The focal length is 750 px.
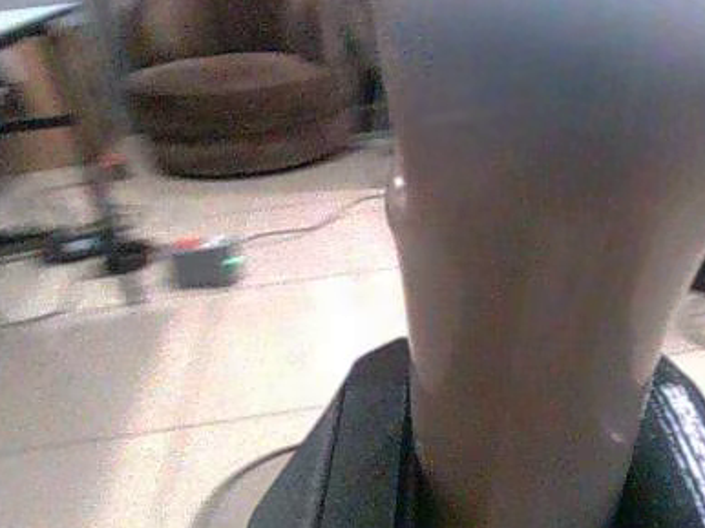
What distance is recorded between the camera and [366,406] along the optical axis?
7.1 cm

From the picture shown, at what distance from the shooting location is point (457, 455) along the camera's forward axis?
0.061 m

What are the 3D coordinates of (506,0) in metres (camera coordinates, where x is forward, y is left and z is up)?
(0.056, -0.012, 0.020)

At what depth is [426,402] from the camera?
6.0 centimetres

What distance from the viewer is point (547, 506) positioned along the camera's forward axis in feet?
0.196

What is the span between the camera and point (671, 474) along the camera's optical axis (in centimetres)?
6.3

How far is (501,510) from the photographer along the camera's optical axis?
61 millimetres

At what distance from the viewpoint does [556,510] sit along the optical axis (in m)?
0.060

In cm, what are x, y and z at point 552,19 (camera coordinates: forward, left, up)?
(5.5, -1.5, 1.8)

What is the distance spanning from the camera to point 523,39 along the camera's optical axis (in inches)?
2.22

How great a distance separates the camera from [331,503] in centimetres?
6.2
